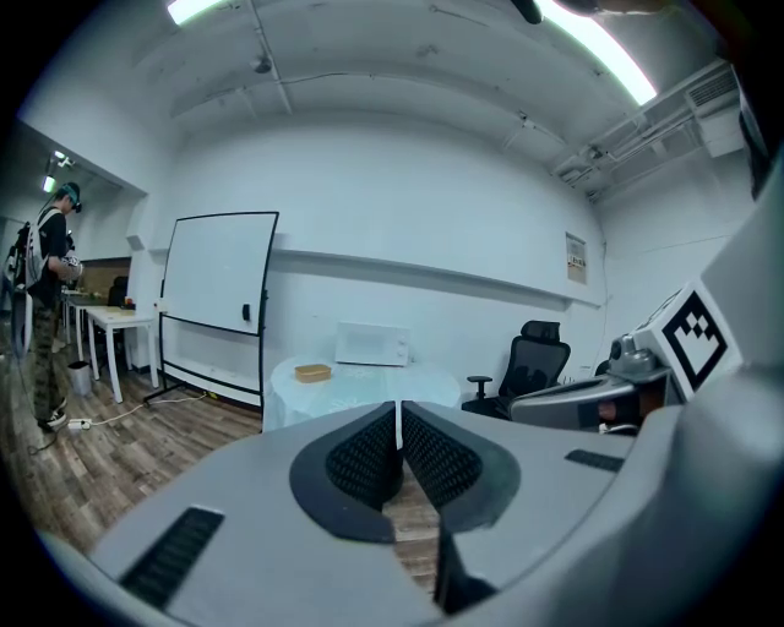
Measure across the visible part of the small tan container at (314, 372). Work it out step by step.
Real size: about 15.8 cm
Edges: (295, 373), (330, 373)
Apparent size = 330 - 295 = 35 px
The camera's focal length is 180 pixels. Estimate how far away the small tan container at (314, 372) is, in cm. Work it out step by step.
Distance from the camera = focal length * real size / apparent size = 180 * 15.8 / 35 = 81.3 cm
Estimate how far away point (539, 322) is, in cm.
130.3
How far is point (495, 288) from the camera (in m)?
1.59
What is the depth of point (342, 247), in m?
1.31
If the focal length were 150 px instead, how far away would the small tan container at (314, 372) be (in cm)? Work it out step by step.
Distance from the camera = focal length * real size / apparent size = 150 * 15.8 / 35 = 67.7 cm
